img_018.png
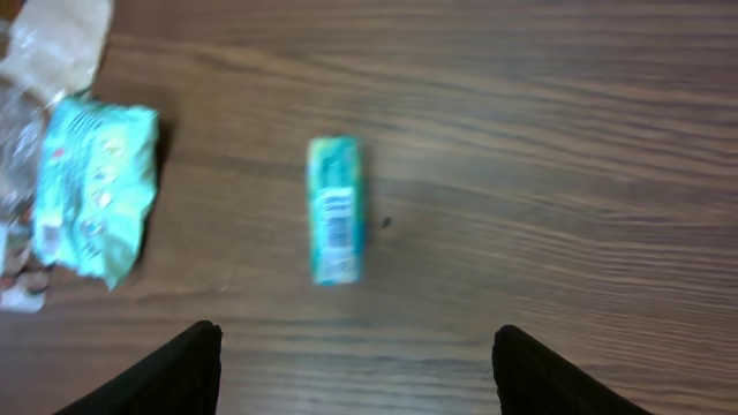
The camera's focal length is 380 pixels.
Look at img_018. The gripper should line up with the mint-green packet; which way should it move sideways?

Left.

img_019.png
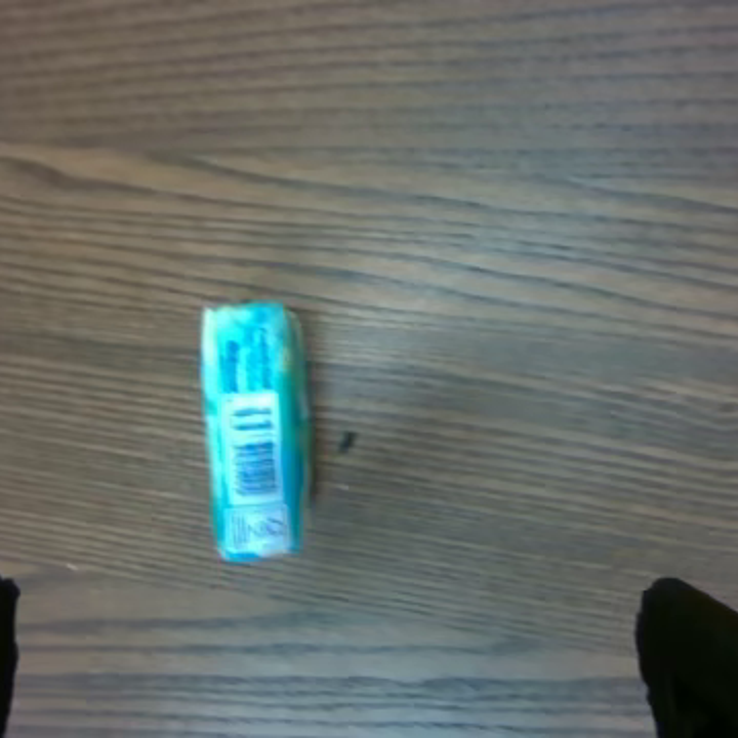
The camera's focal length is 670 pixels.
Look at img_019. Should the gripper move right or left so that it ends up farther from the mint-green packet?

Right.

